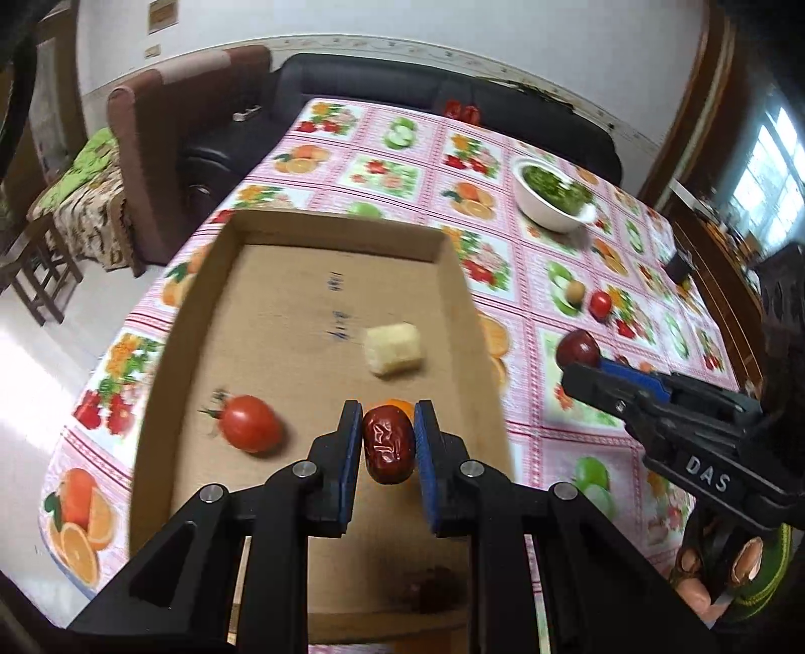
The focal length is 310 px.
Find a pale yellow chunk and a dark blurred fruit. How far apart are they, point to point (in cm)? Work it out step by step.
Pale yellow chunk: at (393, 348), depth ≈ 19.9 cm
Dark blurred fruit: at (432, 586), depth ≈ 13.2 cm
Offset in the image plane ≈ 13.8 cm
Depth offset = 19.9 - 13.2 = 6.7 cm
Straight-line distance = √(offset in the image plane² + depth offset²) = √(13.8² + 6.7²) = 15.3 cm
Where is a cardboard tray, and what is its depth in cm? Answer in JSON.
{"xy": [453, 281], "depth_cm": 25.8}
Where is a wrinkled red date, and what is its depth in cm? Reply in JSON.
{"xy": [388, 445], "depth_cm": 10.7}
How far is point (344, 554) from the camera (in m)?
0.139
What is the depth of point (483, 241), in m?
0.339
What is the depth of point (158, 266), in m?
1.210
